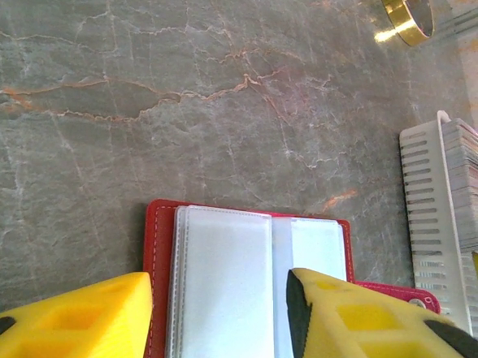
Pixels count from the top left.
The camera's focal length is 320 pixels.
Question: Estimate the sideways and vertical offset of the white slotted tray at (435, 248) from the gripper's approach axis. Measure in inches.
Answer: 7.7 inches to the right and 4.6 inches down.

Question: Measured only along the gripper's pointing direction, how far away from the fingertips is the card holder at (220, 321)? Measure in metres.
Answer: 0.021 metres.

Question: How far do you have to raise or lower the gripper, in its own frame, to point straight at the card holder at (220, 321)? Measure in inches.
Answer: 1.6 inches down.

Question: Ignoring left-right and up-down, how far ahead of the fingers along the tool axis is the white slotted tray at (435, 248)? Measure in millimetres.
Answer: 159 millimetres.

